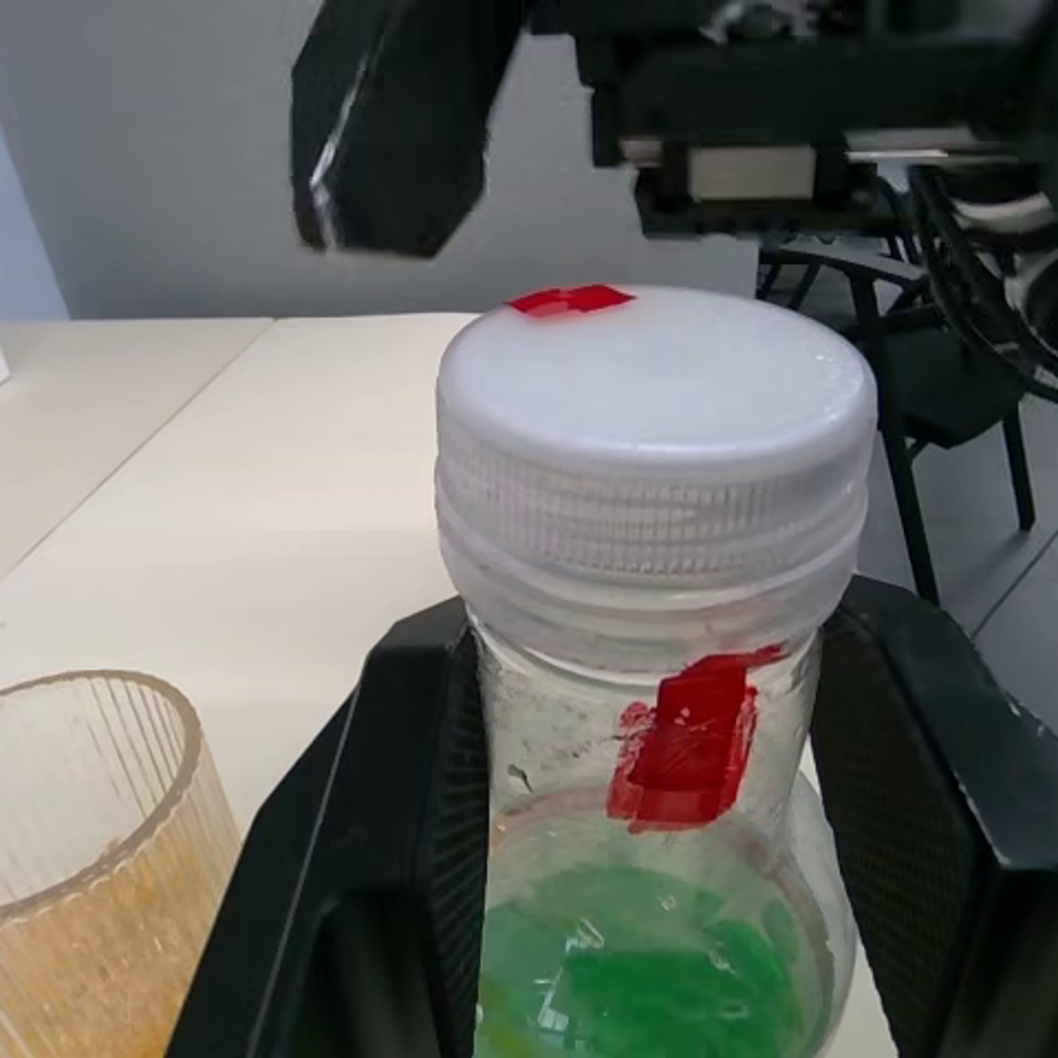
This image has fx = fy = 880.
<question>In a NumPy image array indexed as img[row, col] with row 0 at the top, is the row index of the white cap at (655, 452) smaller than that of the liquid at (616, 959)?</question>
<answer>yes</answer>
<question>For the liquid at (616, 959) and the white cap at (655, 452) to be equally far from the camera by moving only the liquid at (616, 959), should the liquid at (616, 959) go toward the camera or away from the camera?</question>
<answer>toward the camera</answer>
